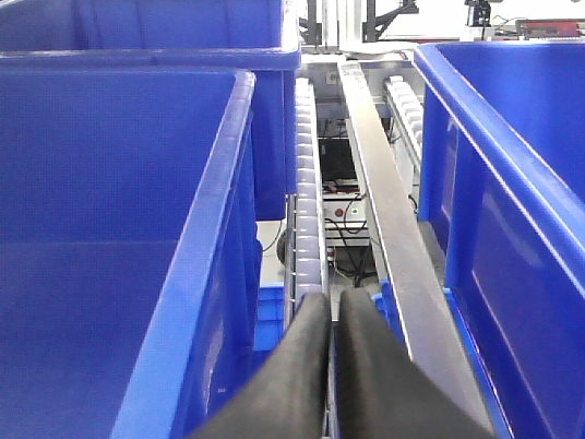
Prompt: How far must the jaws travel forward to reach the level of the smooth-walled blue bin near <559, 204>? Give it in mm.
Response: 100 mm or so.

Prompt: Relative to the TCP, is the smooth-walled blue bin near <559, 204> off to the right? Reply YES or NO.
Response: YES.

